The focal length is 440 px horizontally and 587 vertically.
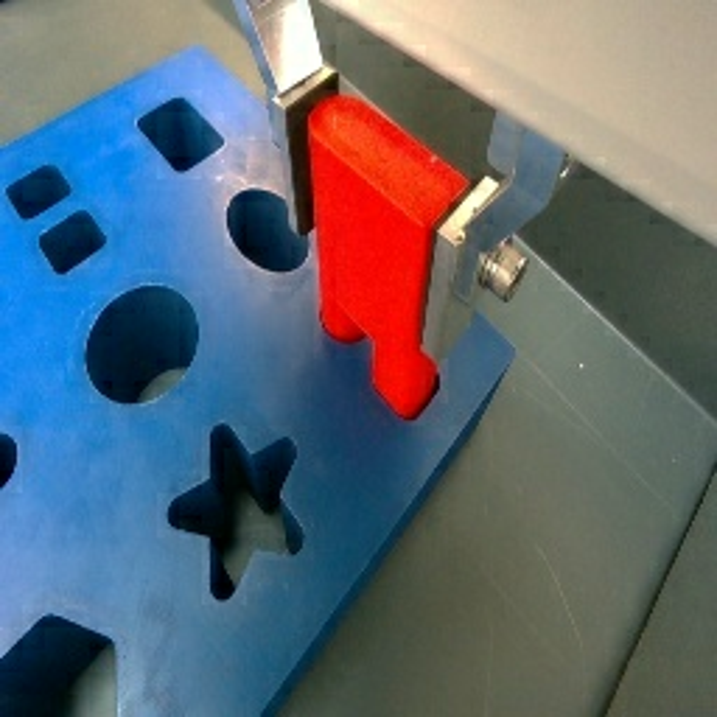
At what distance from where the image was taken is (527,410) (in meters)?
0.242

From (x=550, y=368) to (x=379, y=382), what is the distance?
13.4 cm

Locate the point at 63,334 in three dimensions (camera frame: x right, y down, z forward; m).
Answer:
(-0.117, -0.007, 0.177)

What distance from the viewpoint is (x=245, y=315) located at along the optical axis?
7.43 inches

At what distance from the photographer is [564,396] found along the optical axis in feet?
0.813

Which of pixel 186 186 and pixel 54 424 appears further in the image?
pixel 186 186

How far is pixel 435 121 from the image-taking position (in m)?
0.313

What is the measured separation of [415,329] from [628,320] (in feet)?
0.647

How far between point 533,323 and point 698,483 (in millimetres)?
106

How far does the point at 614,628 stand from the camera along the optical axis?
19.9 cm

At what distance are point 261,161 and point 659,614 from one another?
0.248 meters

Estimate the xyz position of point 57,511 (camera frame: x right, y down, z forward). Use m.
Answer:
(-0.101, 0.039, 0.149)

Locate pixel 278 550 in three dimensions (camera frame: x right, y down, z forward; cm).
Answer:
(-3.2, 6.5, 19.6)

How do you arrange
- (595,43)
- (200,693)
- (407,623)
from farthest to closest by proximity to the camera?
(407,623), (200,693), (595,43)

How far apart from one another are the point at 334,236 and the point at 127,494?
9.9 cm

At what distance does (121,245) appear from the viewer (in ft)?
0.651

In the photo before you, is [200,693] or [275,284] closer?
[200,693]

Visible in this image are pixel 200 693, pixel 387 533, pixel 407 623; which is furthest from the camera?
pixel 407 623

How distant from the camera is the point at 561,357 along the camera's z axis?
25.8 cm

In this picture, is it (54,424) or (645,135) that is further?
(54,424)

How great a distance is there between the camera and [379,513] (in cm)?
15.9

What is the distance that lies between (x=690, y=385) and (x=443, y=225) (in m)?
0.227

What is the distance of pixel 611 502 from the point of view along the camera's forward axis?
22.4 cm
